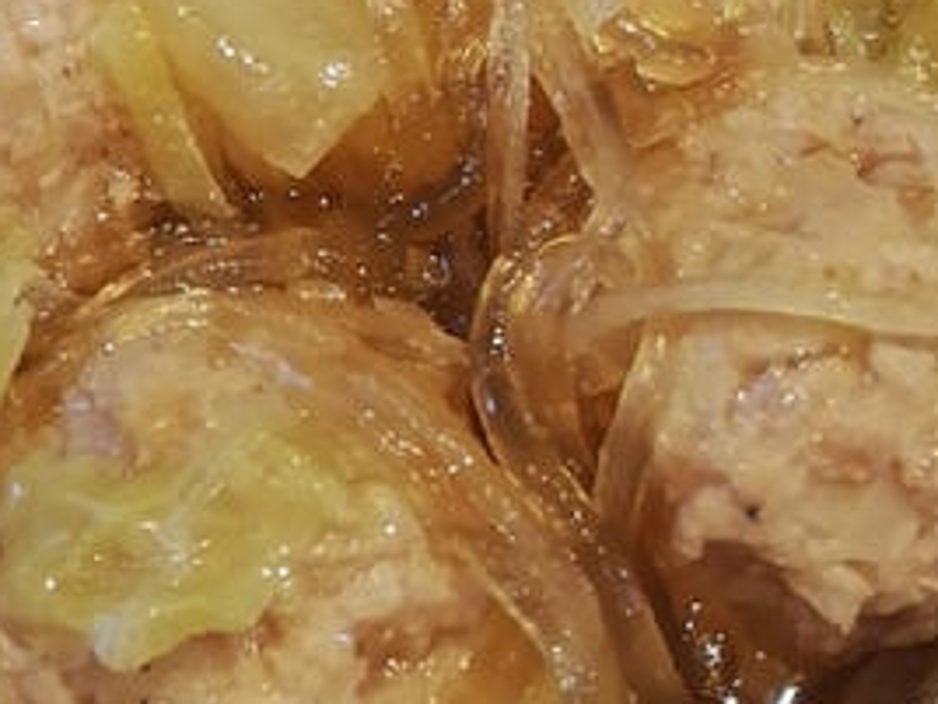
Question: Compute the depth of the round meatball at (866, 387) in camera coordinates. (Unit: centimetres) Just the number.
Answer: 28.8

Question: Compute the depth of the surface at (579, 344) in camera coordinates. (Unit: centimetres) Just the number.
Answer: 30.2

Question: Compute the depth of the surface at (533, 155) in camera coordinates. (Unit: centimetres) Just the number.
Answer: 31.9

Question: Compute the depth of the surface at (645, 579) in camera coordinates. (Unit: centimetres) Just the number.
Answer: 29.7

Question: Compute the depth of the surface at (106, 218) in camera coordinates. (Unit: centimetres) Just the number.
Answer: 31.5

